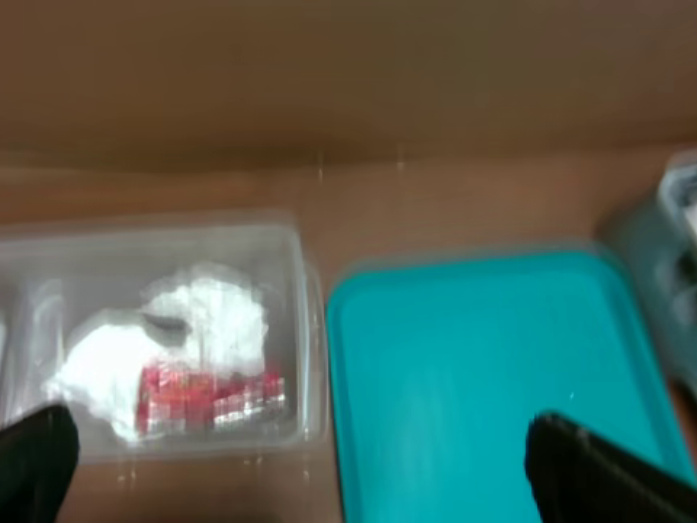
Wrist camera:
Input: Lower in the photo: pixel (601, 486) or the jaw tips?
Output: Pixel (601, 486)
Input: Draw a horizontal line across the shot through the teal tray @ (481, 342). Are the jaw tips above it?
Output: No
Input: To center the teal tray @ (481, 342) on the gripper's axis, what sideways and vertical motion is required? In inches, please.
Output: 7.0 inches to the right, 8.2 inches down
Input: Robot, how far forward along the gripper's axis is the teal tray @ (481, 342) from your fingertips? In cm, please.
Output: Roughly 31.9 centimetres
